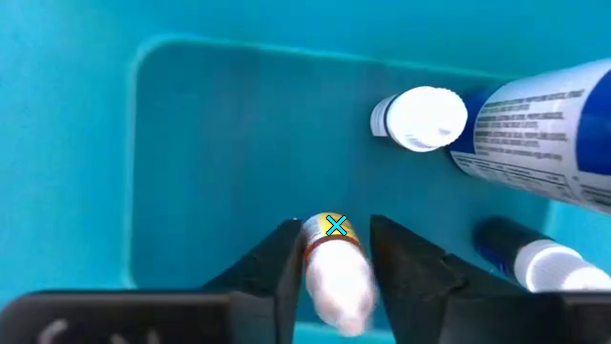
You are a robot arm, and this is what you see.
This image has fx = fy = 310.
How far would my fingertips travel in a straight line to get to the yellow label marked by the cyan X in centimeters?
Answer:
about 1.3 centimetres
